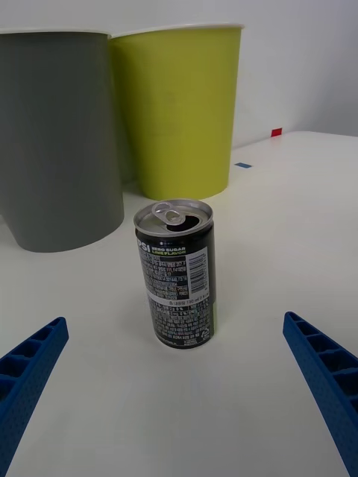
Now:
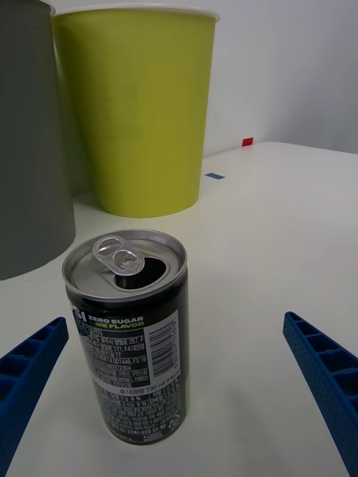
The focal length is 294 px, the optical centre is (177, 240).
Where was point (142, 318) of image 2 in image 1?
[184, 248]
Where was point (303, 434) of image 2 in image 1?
hidden
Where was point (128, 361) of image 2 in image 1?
[175, 279]
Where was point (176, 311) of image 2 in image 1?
[206, 247]
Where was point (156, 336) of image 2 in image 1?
[193, 262]
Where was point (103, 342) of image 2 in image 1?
[160, 265]
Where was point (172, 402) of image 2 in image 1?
[204, 317]
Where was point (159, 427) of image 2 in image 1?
[195, 335]
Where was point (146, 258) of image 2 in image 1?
[186, 216]
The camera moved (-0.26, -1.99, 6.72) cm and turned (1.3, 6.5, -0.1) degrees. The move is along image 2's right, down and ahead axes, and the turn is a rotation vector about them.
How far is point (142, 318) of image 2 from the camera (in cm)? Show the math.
Match in image 1: (184, 248)
Lens distortion: small
Corrected for the turn = (184, 248) rotated by (-1.3, -6.5, 0.1) degrees = (151, 255)
Parallax in y = 255 - 318 = -63 px
Pixels from centre = 255 - 240 = 15 px
Depth = (focal length × move down - pixels from centre × move ahead) / parallax = (294 × (-1.99) - 15 × 6.72) / (-63) = (-585.06 - 100.8) / (-63) = -685.86 / (-63) = 10.9 cm
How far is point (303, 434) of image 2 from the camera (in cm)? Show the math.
Match in image 1: hidden, so can't triangulate
Depth ≈ 15.5 cm
